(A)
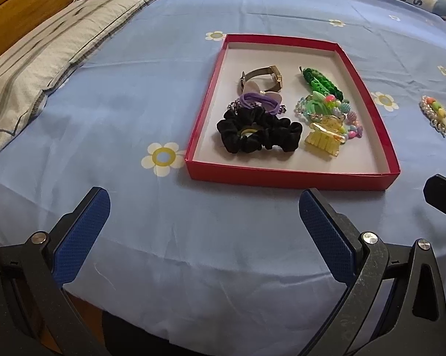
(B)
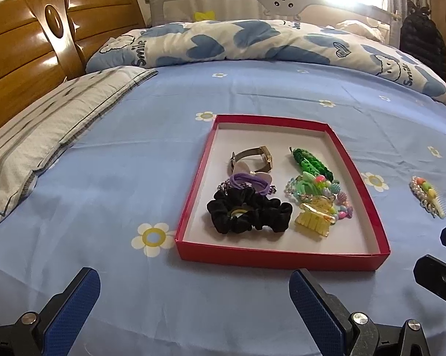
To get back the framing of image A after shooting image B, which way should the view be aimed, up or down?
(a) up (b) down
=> (b)
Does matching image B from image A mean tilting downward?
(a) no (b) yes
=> (a)
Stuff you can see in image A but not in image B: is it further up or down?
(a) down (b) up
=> (a)
